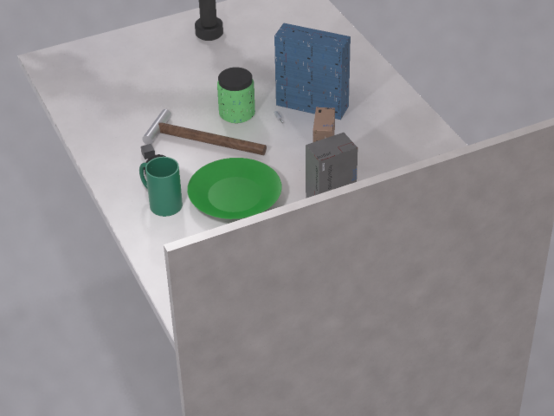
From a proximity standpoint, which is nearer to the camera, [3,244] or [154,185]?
[154,185]

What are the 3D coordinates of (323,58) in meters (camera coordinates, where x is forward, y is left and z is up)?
(2.797, -0.107, 0.346)

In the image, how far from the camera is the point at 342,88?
284.0 centimetres

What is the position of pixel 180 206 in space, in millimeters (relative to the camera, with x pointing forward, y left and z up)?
(2656, 213, 3)

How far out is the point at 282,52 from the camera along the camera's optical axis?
283.1 centimetres

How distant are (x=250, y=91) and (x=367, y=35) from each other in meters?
1.604

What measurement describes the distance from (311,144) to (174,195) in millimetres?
319

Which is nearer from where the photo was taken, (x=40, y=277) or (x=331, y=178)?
(x=331, y=178)

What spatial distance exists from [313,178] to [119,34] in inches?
34.68

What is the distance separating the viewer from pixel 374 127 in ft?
9.412

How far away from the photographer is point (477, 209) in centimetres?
244.3

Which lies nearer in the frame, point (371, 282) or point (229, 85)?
point (371, 282)

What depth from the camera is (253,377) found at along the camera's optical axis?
8.060ft

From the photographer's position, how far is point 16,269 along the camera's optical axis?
3485mm

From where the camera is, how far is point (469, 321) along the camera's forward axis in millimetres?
2670

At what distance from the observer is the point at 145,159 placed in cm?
279.6

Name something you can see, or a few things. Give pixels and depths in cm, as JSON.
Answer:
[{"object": "box", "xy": [330, 164], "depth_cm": 254.4}, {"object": "hammer", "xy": [198, 135], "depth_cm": 282.4}]

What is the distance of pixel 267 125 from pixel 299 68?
0.156 meters
